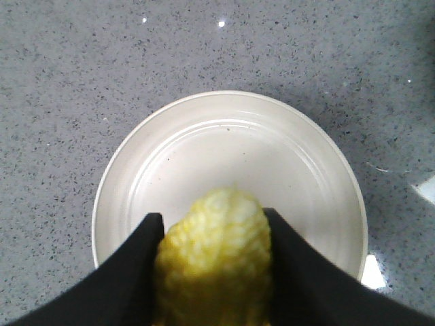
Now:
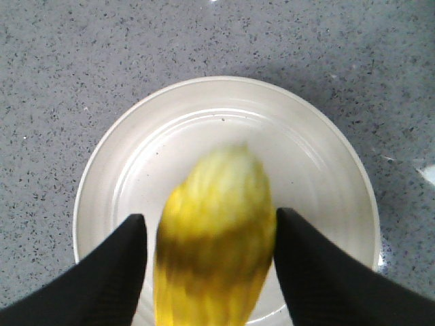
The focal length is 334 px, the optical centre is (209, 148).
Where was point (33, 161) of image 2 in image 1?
[55, 166]
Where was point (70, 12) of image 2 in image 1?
[94, 34]
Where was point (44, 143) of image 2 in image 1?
[66, 150]
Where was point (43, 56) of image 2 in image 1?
[68, 72]
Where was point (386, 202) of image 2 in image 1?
[374, 204]
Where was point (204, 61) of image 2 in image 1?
[212, 78]
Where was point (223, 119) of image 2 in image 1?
[228, 129]
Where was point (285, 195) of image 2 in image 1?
[283, 197]
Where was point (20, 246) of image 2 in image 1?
[39, 244]
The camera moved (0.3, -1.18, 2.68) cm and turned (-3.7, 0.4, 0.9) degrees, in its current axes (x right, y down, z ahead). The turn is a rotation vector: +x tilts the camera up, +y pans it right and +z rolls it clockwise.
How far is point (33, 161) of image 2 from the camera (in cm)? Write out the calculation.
Same point in image 1: (55, 166)
Lens distortion: small
Corrected for the turn = (55, 166) rotated by (3.7, -0.4, -0.9) degrees = (53, 147)
Disparity in x = 53 − 33 = 20 px
Pixels from centre = 53 − 209 = -156 px
Depth = (focal length × move right − pixels from centre × move ahead) ÷ disparity = (334 × 0.3 − (-156) × 2.68) ÷ 20 = (100.2 − (-418.08)) ÷ 20 = 518.28 ÷ 20 = 25.9 cm
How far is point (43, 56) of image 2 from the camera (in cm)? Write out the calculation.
Same point in image 1: (68, 72)
Lens distortion: small
Corrected for the turn = (68, 72) rotated by (3.7, -0.4, -0.9) degrees = (61, 51)
Disparity in x = 61 − 43 = 18 px
Pixels from centre = 61 − 209 = -148 px
Depth = (focal length × move right − pixels from centre × move ahead) ÷ disparity = (334 × 0.3 − (-148) × 2.68) ÷ 18 = (100.2 − (-396.64)) ÷ 18 = 496.84 ÷ 18 = 27.6 cm
